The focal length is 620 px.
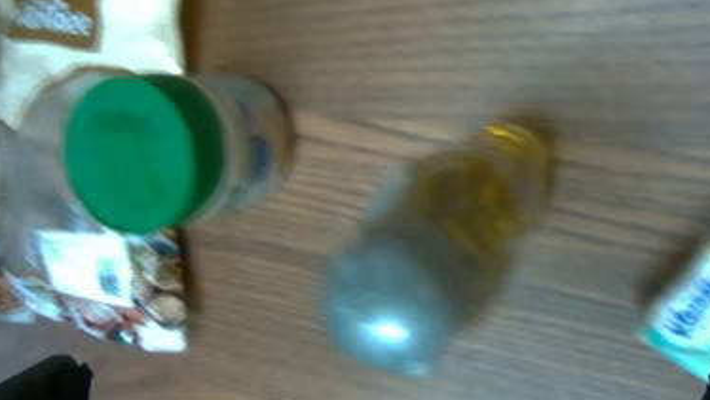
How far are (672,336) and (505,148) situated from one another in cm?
10.3

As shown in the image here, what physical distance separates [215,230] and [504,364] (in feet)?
0.559

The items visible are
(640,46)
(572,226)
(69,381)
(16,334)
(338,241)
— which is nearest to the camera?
(69,381)

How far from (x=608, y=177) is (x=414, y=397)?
0.149 meters

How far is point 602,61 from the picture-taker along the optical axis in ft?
0.839

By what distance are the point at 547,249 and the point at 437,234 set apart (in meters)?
0.151

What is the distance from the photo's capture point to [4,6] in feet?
1.153

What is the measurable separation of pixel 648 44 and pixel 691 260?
0.313ft

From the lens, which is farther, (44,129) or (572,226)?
(44,129)

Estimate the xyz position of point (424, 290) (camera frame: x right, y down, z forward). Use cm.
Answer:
(1.5, 1.9, 13.2)

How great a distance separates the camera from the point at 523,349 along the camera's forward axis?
29.4 cm

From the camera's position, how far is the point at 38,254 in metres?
0.348

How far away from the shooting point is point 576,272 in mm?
277

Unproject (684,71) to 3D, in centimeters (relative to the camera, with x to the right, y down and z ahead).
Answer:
(13.8, -5.4, 24.4)

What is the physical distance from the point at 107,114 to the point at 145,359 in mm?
186

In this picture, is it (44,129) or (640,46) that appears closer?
(640,46)

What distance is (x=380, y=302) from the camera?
0.428 ft

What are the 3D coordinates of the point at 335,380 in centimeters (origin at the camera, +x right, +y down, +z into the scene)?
(-1.0, 9.7, 33.8)

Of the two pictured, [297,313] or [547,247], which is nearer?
[547,247]

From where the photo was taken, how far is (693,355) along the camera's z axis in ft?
0.778

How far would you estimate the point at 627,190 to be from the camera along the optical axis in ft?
0.859

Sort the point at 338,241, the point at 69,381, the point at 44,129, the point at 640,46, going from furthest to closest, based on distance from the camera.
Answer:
the point at 44,129 → the point at 338,241 → the point at 640,46 → the point at 69,381

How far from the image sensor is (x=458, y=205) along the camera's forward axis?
0.540 feet
